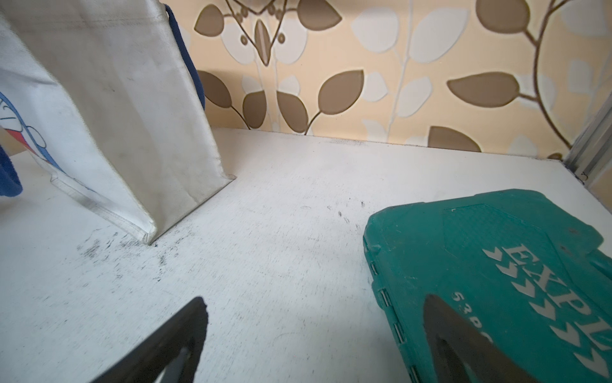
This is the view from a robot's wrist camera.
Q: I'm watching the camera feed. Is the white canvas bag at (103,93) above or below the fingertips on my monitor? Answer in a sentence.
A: In the camera image, the white canvas bag at (103,93) is above the fingertips.
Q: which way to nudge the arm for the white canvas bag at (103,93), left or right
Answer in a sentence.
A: In the photo, the white canvas bag at (103,93) is found to the left of the gripper.
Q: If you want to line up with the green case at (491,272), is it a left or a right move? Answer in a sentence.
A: Aligning the TCP with the green case at (491,272) requires a shift to the right.
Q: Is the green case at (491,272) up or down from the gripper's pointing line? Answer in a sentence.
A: In gripper coordinates, the vertical direction toward the green case at (491,272) is down.
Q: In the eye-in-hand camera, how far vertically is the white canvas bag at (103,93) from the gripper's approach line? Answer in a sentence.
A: Looking through the wrist camera, the vertical separation between the gripper's forward line and the white canvas bag at (103,93) is 2.8 in up.
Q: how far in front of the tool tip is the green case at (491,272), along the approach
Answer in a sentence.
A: Projected onto the approach axis, the distance from the fingertips to the green case at (491,272) comes to 2.3 in.
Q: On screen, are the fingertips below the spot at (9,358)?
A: No.
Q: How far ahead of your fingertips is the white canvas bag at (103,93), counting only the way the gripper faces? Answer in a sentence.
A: Ignoring sideways offset, the white canvas bag at (103,93) is ahead of the fingertips along the tool axis by 7.0 in.
